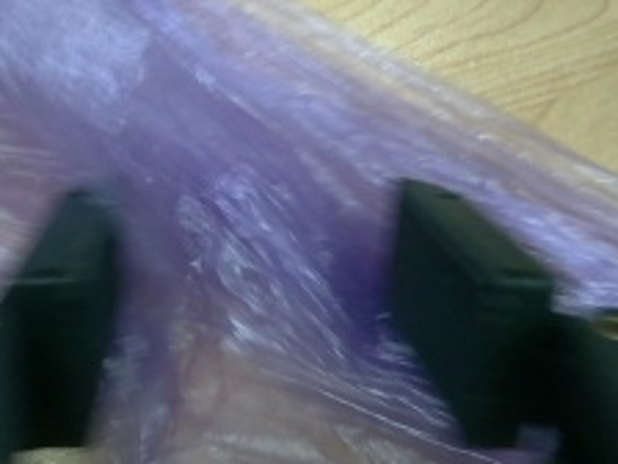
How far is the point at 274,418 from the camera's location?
0.085m

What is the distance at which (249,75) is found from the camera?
4.40 inches

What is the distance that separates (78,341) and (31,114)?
0.171ft

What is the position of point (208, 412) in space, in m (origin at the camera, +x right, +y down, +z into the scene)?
(-0.014, 0.025, 0.084)

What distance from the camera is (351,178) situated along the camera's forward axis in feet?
0.338

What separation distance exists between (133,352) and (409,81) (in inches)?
2.89

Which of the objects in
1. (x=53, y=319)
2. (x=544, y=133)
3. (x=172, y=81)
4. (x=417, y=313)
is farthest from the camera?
(x=544, y=133)

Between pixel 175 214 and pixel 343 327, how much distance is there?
0.032m

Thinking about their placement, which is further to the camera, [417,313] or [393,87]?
[393,87]

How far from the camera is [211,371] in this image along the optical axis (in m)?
0.086

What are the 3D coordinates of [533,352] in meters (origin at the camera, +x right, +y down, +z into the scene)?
(0.027, 0.015, 0.078)

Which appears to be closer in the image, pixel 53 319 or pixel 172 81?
pixel 53 319

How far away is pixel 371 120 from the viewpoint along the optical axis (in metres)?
0.110

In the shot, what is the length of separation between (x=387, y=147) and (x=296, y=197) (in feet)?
0.063

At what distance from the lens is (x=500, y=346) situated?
0.250 ft

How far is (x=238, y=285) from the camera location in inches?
3.64

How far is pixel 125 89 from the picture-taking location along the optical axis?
0.106 meters

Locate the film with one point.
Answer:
(235, 233)
